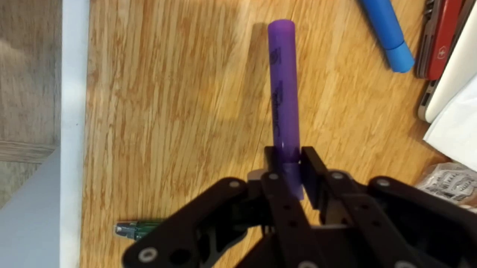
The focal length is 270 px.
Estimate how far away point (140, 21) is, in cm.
18.9
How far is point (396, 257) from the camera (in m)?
0.072
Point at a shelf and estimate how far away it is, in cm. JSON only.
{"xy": [167, 130], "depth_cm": 22.4}
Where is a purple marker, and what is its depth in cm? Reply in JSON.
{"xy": [284, 89], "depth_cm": 16.6}
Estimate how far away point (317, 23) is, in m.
0.222
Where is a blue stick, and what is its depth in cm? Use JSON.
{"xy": [387, 32], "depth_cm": 22.4}
